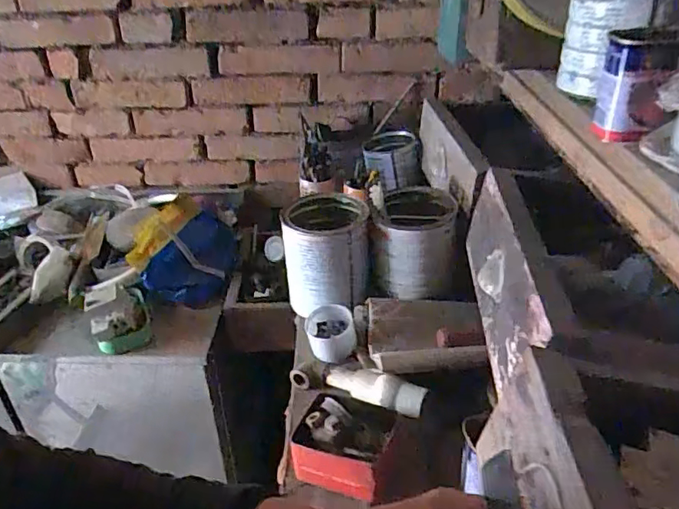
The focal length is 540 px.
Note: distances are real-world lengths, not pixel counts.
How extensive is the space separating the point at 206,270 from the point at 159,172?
28.0 centimetres

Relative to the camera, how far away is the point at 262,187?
1.140 m

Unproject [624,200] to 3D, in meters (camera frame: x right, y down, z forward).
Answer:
(0.265, -0.050, 0.507)

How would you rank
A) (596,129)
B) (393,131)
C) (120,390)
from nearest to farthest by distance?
(596,129)
(120,390)
(393,131)

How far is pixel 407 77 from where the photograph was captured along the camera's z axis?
1.024 meters

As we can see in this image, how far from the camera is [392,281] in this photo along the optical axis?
0.775 metres

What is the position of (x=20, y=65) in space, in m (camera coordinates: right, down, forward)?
(-0.614, -0.364, 1.014)

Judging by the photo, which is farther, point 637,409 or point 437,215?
point 437,215

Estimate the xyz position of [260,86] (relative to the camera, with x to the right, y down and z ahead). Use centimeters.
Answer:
(-15.6, -33.1, 105.0)

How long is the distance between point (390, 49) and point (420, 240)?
443 millimetres

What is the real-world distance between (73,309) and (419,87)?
2.453 feet

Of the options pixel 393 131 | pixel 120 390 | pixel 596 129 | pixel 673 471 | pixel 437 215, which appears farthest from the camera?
pixel 393 131

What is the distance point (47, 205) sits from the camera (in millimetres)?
1139

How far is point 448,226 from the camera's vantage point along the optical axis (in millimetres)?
721

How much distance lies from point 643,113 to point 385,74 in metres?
0.638

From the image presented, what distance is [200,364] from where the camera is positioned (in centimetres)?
90.3

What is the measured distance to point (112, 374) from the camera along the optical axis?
89.7 centimetres

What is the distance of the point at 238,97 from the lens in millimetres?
1068

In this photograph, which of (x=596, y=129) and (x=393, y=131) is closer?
(x=596, y=129)

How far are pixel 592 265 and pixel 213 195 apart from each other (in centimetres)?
78.6

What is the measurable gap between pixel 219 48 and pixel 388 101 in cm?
34.3

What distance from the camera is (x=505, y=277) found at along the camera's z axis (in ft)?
1.845

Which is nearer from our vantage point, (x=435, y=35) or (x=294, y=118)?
(x=435, y=35)
